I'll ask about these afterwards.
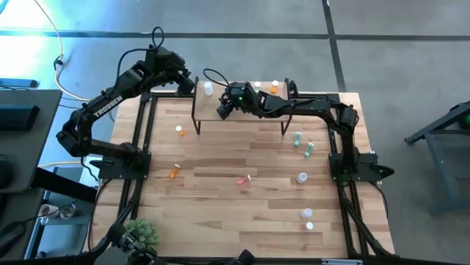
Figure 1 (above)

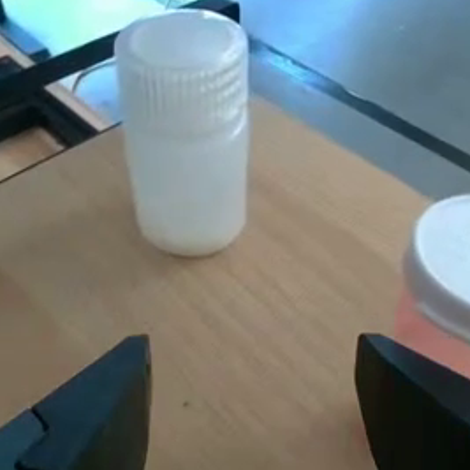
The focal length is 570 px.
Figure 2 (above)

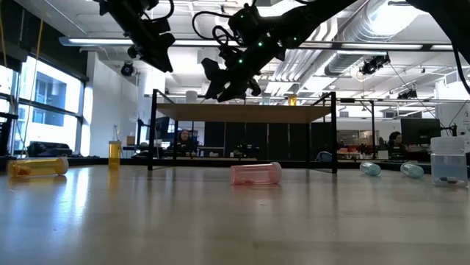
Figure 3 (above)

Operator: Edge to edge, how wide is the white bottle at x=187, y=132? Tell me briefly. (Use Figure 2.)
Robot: Close to 3.3 cm.
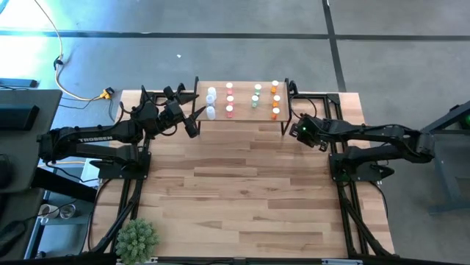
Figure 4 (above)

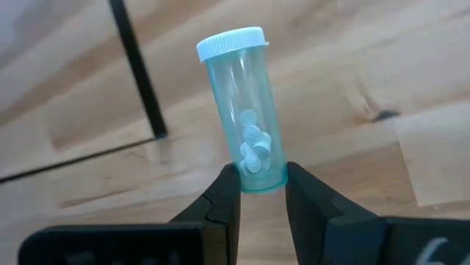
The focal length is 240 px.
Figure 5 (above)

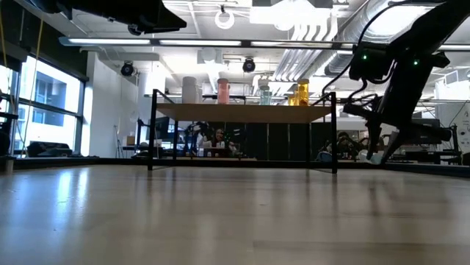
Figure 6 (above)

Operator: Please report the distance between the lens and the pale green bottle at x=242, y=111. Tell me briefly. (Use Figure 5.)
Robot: Depth: 9.2 cm.
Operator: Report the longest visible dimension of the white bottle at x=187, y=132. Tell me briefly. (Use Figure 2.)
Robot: About 6.6 cm.
